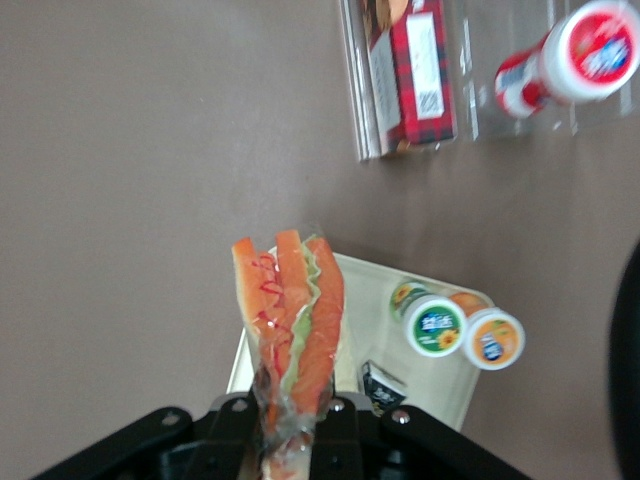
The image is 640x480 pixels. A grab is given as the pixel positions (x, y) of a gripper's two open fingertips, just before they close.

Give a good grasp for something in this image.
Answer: [[439, 365], [472, 280]]

